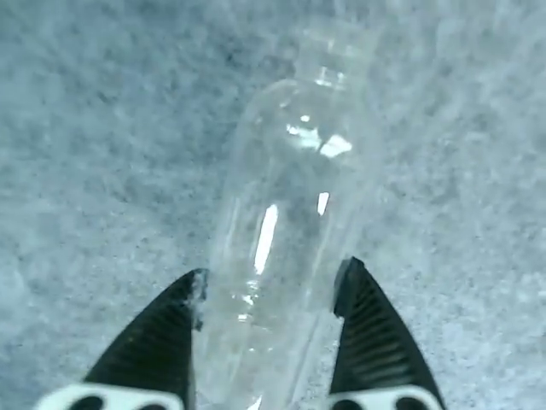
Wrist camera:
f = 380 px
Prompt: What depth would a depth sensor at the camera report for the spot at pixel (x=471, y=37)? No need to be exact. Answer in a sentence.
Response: The depth is 11 cm.

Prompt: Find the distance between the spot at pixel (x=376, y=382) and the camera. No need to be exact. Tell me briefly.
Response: 8 cm from the camera.

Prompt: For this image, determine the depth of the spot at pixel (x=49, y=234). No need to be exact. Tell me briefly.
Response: Around 13 cm.

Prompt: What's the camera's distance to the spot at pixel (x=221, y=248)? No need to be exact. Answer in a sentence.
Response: I'd estimate 13 cm.

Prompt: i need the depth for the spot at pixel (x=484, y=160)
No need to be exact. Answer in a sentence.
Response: It's roughly 12 cm from the lens.

